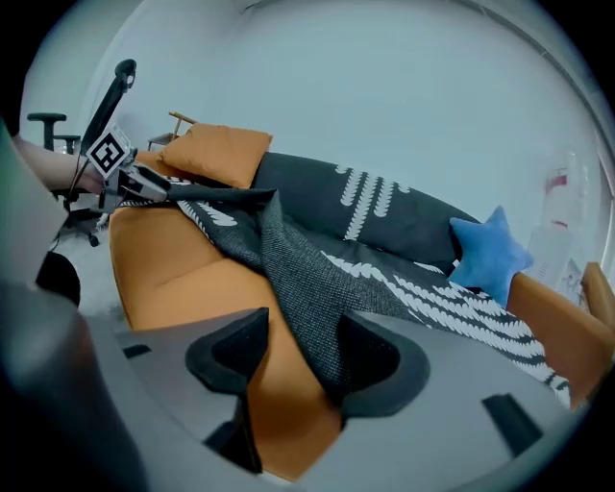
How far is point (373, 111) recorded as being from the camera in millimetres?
502

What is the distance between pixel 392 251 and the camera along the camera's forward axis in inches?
18.98

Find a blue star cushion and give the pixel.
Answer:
[484, 251]

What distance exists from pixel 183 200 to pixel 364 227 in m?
0.564

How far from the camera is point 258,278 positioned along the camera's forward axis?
0.166 m

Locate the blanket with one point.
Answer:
(317, 298)

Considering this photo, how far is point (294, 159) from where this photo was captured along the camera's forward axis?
635mm

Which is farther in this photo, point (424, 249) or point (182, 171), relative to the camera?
point (182, 171)

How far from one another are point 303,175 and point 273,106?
544mm

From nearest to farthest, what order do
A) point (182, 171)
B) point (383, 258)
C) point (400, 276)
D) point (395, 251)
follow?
point (400, 276), point (383, 258), point (395, 251), point (182, 171)

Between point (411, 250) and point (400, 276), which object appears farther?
point (411, 250)

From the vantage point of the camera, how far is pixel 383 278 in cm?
22.0

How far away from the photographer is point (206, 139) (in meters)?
0.530

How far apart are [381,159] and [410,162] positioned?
130 mm

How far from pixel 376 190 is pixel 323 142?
0.348 m

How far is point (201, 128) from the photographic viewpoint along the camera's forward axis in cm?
54.4

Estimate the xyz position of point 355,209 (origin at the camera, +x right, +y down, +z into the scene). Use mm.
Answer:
(183, -116, 529)

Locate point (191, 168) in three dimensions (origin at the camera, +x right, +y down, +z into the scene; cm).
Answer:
(-51.8, -31.9, 51.3)

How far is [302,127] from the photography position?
0.637 meters
